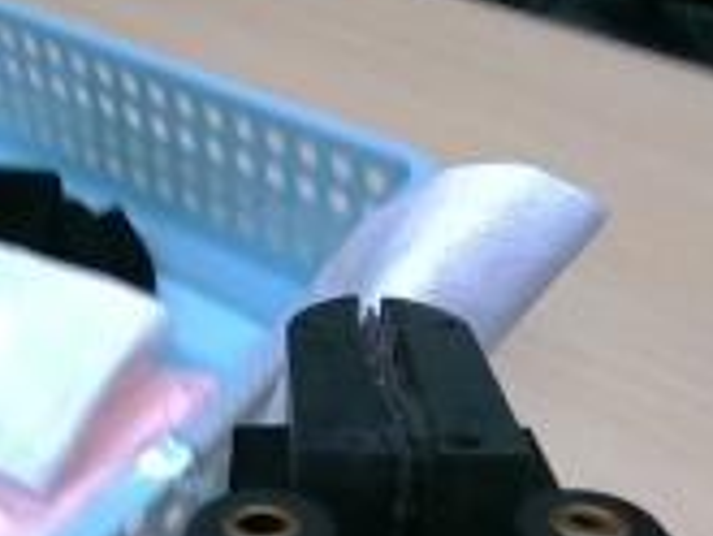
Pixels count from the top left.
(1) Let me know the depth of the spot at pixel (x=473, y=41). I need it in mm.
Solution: approximately 568 mm
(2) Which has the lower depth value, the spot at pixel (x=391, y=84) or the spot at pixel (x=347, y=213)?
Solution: the spot at pixel (x=347, y=213)
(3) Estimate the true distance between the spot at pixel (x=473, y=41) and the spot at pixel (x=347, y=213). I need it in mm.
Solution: approximately 249 mm
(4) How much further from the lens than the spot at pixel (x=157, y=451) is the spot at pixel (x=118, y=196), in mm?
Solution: approximately 201 mm
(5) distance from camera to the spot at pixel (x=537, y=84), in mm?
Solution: approximately 534 mm
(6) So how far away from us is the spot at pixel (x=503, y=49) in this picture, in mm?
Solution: approximately 560 mm
